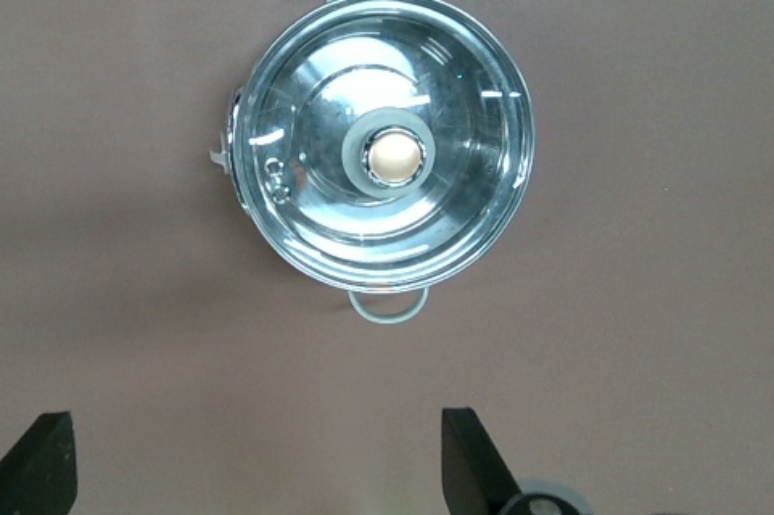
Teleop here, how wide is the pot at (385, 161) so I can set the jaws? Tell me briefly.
Approximately 24.0 cm.

